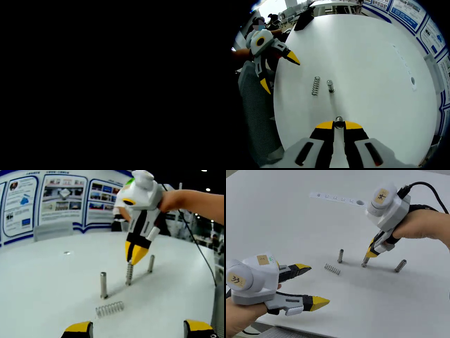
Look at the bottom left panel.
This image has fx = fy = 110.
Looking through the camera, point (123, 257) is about 0.48 metres away.
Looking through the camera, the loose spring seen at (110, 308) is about 0.19 metres away.
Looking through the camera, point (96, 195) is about 2.22 metres away.
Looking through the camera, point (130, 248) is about 0.26 metres away.
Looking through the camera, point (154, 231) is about 0.20 metres away.
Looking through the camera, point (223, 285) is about 0.22 metres away.
